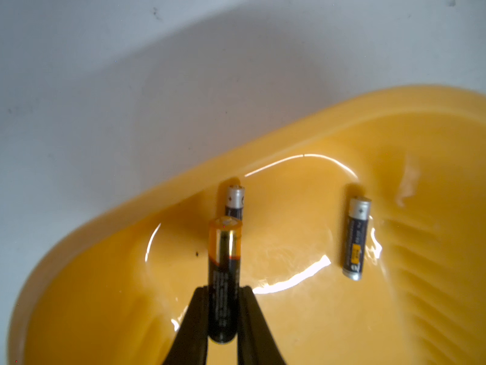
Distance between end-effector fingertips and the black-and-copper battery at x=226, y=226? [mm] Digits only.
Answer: 36
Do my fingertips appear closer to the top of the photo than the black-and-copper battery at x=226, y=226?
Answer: no
